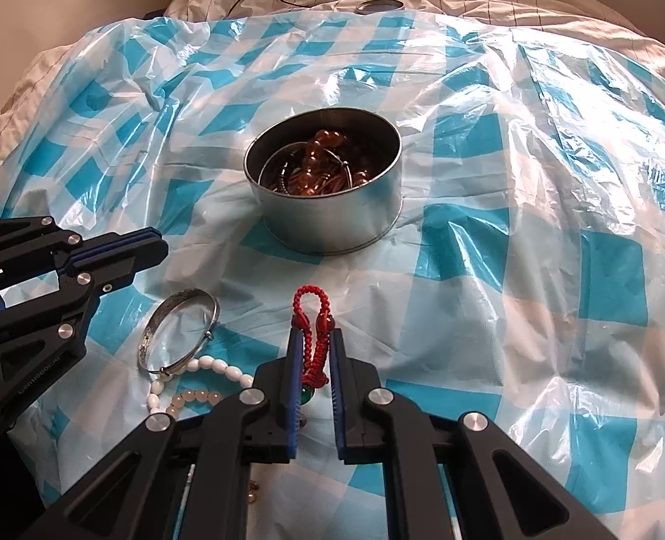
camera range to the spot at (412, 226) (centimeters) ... 18.1
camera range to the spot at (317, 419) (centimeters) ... 13.1
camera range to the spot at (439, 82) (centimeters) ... 25.3
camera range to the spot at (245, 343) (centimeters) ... 15.7
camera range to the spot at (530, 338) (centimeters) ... 12.7
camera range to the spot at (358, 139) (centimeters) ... 19.7
